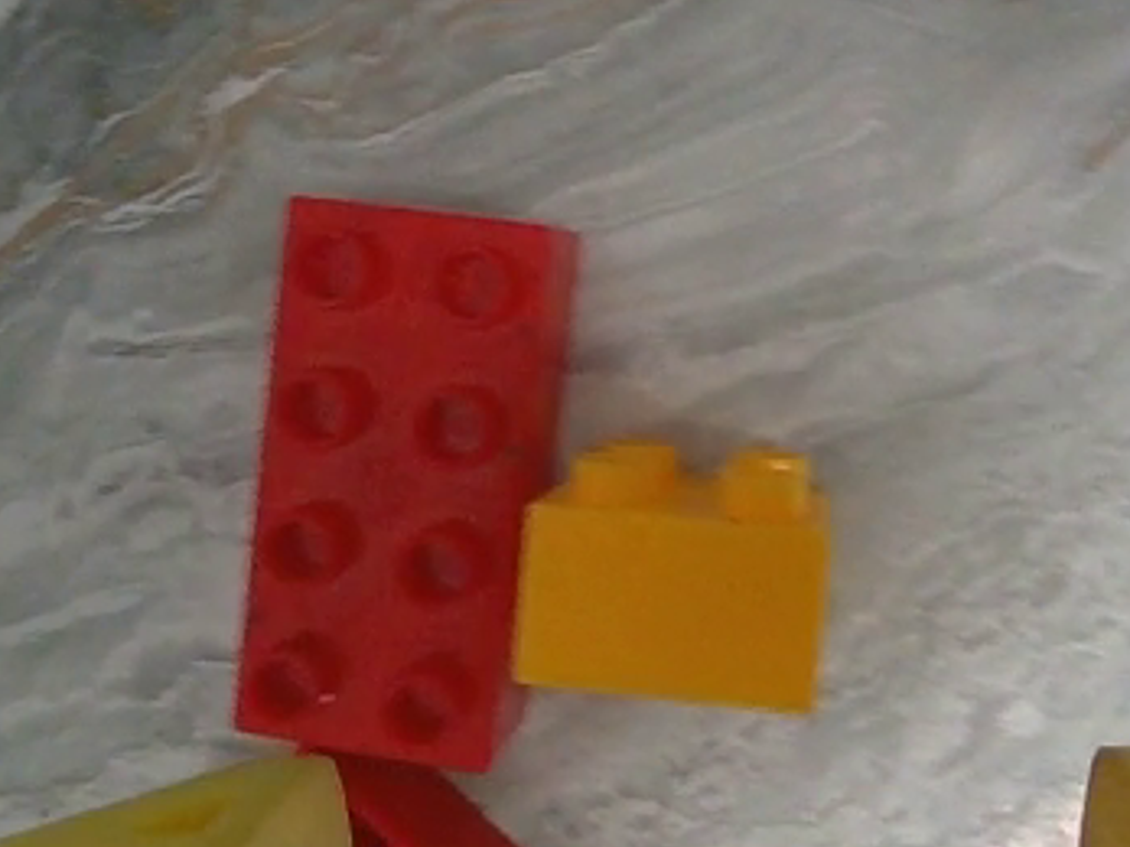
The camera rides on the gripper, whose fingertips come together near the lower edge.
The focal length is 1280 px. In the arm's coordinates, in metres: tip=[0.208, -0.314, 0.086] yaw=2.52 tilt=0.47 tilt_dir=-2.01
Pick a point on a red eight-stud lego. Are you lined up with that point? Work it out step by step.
Red eight-stud lego: at (408, 477)
Going straight down, the gripper lands at: (742, 688)
Gap right in the picture: about -0.038 m
Gap up in the picture: about 0.021 m
Picture right, in the arm's axes = (cos(yaw), sin(yaw)) = (cos(2.52), sin(2.52)) = (-0.813, 0.582)
Picture up, in the arm's axes = (-sin(yaw), cos(yaw)) = (-0.582, -0.813)
Move = gap right * picture right + gap up * picture up = -0.038 * (-0.813, 0.582) + 0.021 * (-0.582, -0.813) = (0.019, -0.039) m
New position = tip + move = (0.208, -0.314) + (0.019, -0.039) = (0.227, -0.353) m
Length of the move = sqrt(0.019^2 + (-0.039)^2) = 0.043 m
Lined up (within 0.02 m)? 0.043 >= 0.02, so no
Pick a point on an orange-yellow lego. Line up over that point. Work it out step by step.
Orange-yellow lego: at (675, 574)
Going straight down, the gripper lands at: (742, 688)
Gap right in the picture: about -0.006 m
Gap up in the picture: about 0.012 m
Picture right, in the arm's axes = (cos(yaw), sin(yaw)) = (cos(2.52), sin(2.52)) = (-0.813, 0.582)
Picture up, in the arm's axes = (-sin(yaw), cos(yaw)) = (-0.582, -0.813)
Move = gap right * picture right + gap up * picture up = -0.006 * (-0.813, 0.582) + 0.012 * (-0.582, -0.813) = (-0.002, -0.013) m
New position = tip + move = (0.208, -0.314) + (-0.002, -0.013) = (0.206, -0.327) m
Length of the move = sqrt((-0.002)^2 + (-0.013)^2) = 0.013 m
Already lined up (within 0.02 m)? 0.013 < 0.02, so yes
